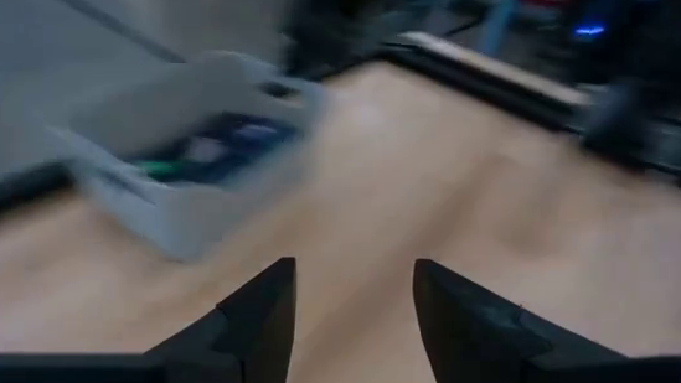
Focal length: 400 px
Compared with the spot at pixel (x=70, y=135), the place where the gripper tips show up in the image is lower.
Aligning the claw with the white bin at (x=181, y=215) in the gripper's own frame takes 11.5 centimeters to the left and 4.7 centimeters down.
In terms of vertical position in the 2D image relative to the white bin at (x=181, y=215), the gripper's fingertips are further down.
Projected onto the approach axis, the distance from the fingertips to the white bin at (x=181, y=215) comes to 17.8 centimeters.
